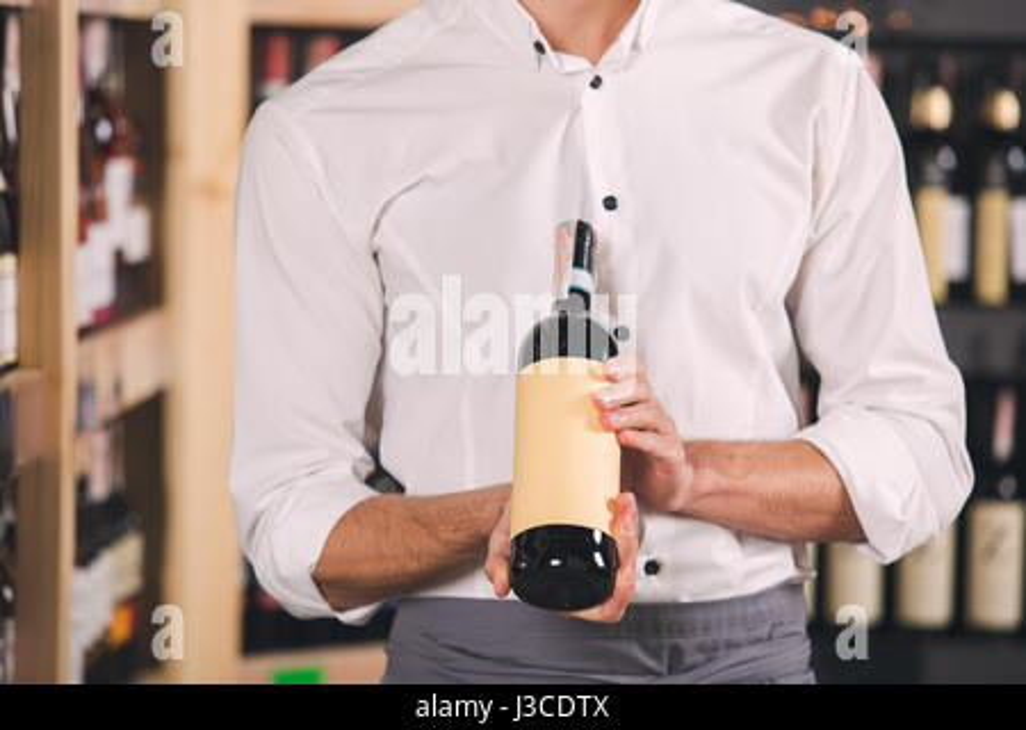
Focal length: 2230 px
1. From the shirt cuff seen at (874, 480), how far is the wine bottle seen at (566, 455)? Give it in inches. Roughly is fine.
Around 11 in, point to point.
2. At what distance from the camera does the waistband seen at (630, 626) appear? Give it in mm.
It's about 1727 mm away.
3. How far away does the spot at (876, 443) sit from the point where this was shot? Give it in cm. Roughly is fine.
About 170 cm from the camera.
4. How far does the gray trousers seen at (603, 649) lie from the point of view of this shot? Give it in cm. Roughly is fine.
That's 173 cm.
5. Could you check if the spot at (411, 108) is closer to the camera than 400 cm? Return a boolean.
True
